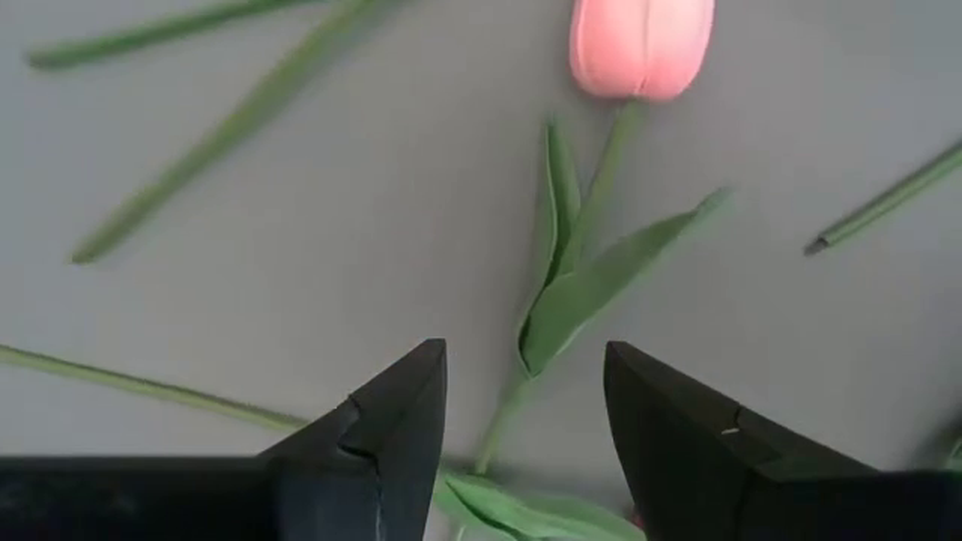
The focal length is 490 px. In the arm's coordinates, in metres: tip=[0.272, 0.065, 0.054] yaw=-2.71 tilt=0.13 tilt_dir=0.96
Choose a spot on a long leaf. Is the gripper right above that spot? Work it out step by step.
Long leaf: pixel (579, 293)
Spot straight below the gripper: (534, 259)
Offset right in the picture ≈ 0.015 m
Offset up in the picture ≈ -0.011 m
Picture right, in the arm's axes = (cos(yaw), sin(yaw)) = (cos(-2.71), sin(-2.71)) = (-0.908, -0.418)
Picture up, in the arm's axes = (-sin(yaw), cos(yaw)) = (0.418, -0.908)
Move = offset right · picture right + offset up · picture up = 0.015 · (-0.908, -0.418) + (-0.011) · (0.418, -0.908) = (-0.018, 0.004) m
Goal = tip + move = (0.272, 0.065) + (-0.018, 0.004) = (0.254, 0.069) m
Length of the move = √((-0.018)² + 0.004²) = 0.018 m
Lined up (within 0.02 m)? 0.018 < 0.02, so yes
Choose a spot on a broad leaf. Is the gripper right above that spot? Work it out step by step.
Broad leaf: pixel (538, 517)
Spot straight below the gripper: (534, 259)
Offset right in the picture ≈ 0.007 m
Offset up in the picture ≈ -0.108 m
Picture right, in the arm's axes = (cos(yaw), sin(yaw)) = (cos(-2.71), sin(-2.71)) = (-0.908, -0.418)
Picture up, in the arm's axes = (-sin(yaw), cos(yaw)) = (0.418, -0.908)
Move = offset right · picture right + offset up · picture up = 0.007 · (-0.908, -0.418) + (-0.108) · (0.418, -0.908) = (-0.051, 0.095) m
Goal = tip + move = (0.272, 0.065) + (-0.051, 0.095) = (0.221, 0.160) m
Length of the move = √((-0.051)² + 0.095²) = 0.108 m
Lined up (within 0.02 m)? 0.108 ≥ 0.02, so no
